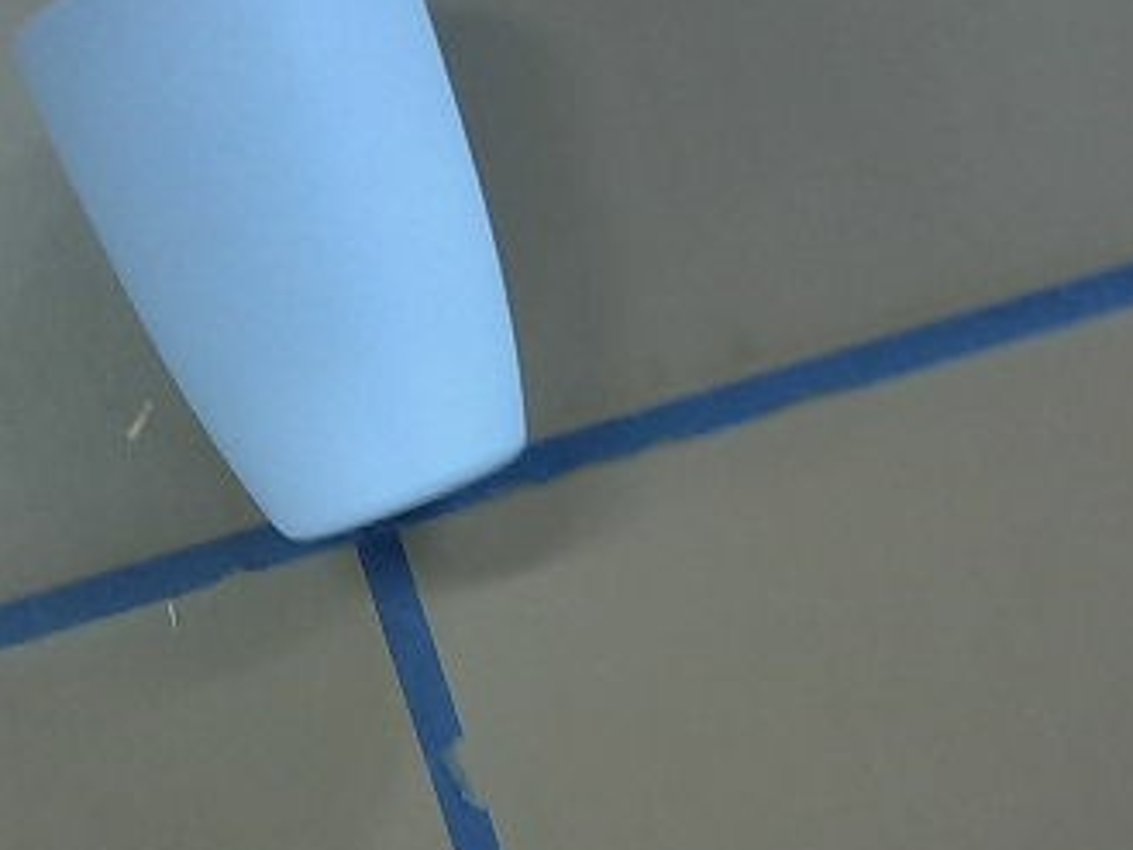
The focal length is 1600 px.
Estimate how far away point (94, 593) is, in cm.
35.5
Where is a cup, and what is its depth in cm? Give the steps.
Position in the image: (246, 98)
Edge pixels: (126, 285), (469, 160)
Size in the image = sqrt((469 - 126)^2 + (285 - 160)^2) = 365 px
Physical size ≈ 6.8 cm
Distance = focal length * physical size / size in the image = 1600 * 6.8 / 365 = 29.8 cm
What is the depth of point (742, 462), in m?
0.361
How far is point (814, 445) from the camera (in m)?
0.361
